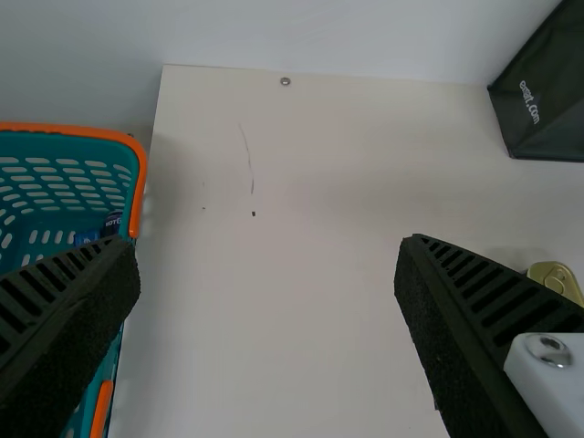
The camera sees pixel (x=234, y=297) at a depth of 378mm.
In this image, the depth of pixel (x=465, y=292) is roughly 85mm.
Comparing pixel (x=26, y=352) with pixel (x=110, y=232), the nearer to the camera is pixel (x=26, y=352).
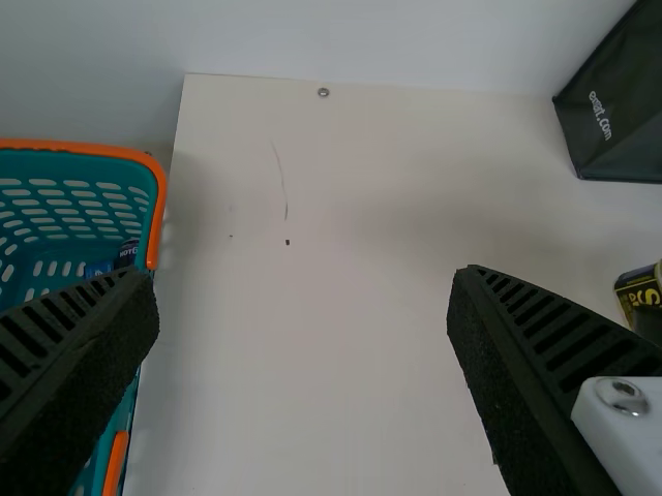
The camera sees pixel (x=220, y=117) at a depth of 473mm.
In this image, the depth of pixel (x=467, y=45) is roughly 469mm.
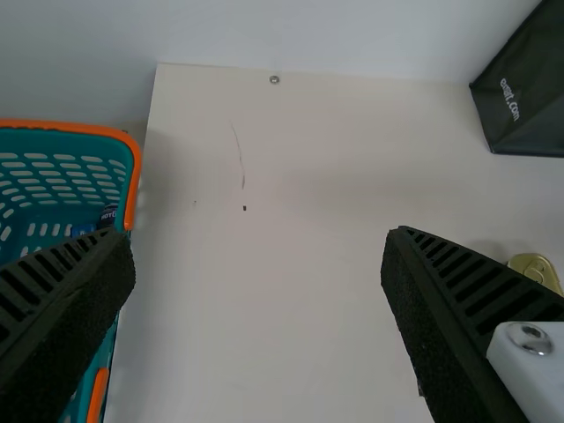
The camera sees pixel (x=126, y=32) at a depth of 444mm.
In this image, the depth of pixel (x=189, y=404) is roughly 330mm.
